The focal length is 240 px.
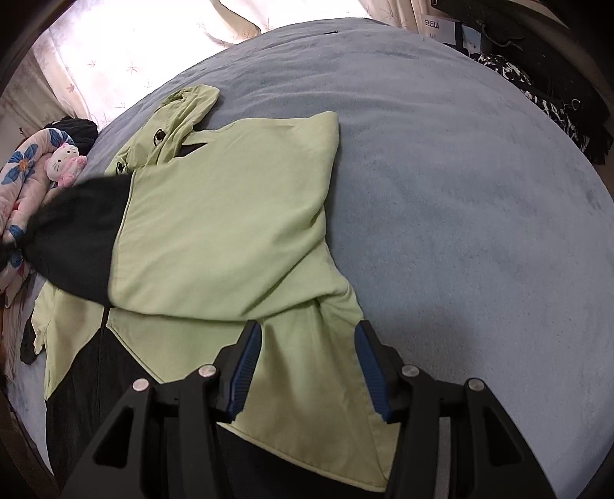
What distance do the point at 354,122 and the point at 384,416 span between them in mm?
250

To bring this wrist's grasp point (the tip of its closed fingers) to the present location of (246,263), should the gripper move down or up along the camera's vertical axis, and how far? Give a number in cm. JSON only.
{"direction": "up", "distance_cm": 3.6}

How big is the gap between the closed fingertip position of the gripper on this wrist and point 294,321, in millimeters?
9

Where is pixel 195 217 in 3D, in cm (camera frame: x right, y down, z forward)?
(-9.5, -3.8, 18.1)

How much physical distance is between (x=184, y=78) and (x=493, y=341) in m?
1.004

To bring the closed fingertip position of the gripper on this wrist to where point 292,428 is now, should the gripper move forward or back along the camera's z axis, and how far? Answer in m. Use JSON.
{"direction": "back", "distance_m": 0.023}

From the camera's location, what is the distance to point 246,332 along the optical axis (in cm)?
10.3

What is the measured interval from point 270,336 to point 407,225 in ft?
0.378

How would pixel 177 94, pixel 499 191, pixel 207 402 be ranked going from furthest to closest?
pixel 177 94
pixel 499 191
pixel 207 402

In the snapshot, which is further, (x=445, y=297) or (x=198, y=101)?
(x=198, y=101)

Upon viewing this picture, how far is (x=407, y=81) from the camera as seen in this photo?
0.233m

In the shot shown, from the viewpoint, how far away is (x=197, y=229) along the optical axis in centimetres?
17.4

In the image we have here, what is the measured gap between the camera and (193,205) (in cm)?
18.9

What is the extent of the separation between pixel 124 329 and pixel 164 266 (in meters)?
0.083

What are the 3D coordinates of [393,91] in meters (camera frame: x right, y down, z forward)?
(0.110, -0.220, 0.227)

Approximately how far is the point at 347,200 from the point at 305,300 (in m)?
0.085

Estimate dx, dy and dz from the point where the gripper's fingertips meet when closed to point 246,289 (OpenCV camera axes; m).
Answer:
(-0.039, -0.020, 0.012)

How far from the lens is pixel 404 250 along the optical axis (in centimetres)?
14.4

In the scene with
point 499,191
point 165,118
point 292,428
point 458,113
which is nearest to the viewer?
point 292,428

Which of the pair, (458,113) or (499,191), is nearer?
(499,191)

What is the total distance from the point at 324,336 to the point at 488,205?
0.156 meters

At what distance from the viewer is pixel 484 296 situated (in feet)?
0.377

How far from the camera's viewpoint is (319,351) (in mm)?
120

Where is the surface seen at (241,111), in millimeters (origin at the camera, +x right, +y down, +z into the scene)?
(-98, -224, 285)

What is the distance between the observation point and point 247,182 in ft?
0.601

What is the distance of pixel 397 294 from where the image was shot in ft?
0.436

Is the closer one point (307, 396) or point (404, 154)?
point (307, 396)
